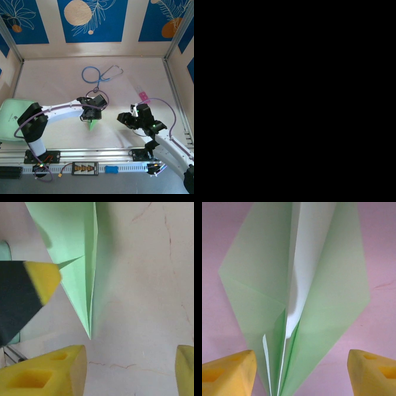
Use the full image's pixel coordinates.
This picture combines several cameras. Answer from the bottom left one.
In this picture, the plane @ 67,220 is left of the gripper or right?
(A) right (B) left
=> (B)
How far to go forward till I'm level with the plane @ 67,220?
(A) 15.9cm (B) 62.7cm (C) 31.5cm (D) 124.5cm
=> (A)
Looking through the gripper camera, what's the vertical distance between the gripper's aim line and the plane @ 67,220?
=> Up 1.6cm
